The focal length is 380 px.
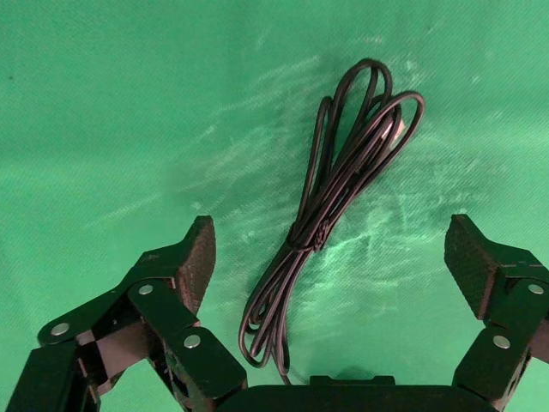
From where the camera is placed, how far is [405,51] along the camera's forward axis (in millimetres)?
158

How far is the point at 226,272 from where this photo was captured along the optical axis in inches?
7.57

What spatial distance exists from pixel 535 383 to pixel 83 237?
261 millimetres

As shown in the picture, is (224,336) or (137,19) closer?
(137,19)

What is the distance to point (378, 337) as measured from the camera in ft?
0.651

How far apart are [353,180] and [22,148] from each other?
5.99 inches

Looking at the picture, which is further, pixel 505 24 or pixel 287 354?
pixel 287 354

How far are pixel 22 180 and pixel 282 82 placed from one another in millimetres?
130

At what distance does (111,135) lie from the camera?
17.7cm

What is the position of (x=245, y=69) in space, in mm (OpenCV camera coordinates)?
(-12, -59, 165)

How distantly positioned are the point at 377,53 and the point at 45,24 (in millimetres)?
140

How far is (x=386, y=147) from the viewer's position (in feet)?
0.544

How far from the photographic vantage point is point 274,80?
0.165m

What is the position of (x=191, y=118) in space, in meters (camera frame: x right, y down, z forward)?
(-0.037, -0.039, 0.172)

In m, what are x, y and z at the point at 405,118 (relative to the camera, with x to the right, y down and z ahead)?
(0.060, -0.040, 0.166)

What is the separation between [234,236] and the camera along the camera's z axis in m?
0.186

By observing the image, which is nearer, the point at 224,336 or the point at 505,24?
the point at 505,24

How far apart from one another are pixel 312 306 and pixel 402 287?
48 mm

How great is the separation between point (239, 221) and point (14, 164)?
0.106 metres

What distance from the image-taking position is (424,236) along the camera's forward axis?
0.592ft

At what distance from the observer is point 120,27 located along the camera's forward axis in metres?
0.164
